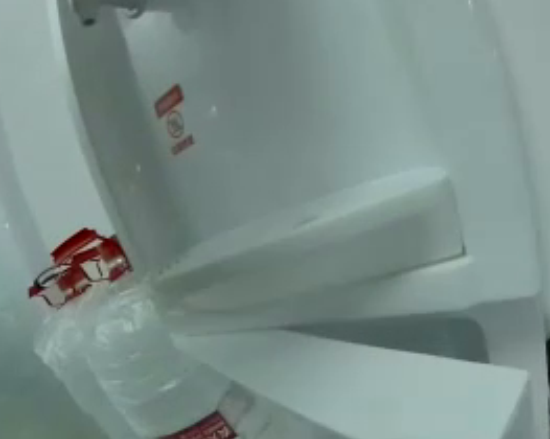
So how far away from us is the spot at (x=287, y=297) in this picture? about 160 mm
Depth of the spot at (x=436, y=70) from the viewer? about 106 mm
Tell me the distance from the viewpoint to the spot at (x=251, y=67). about 190 mm
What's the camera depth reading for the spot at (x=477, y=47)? about 96 mm
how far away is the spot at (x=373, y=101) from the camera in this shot about 148 mm
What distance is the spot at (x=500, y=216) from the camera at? about 103 mm
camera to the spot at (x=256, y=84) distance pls about 191 mm
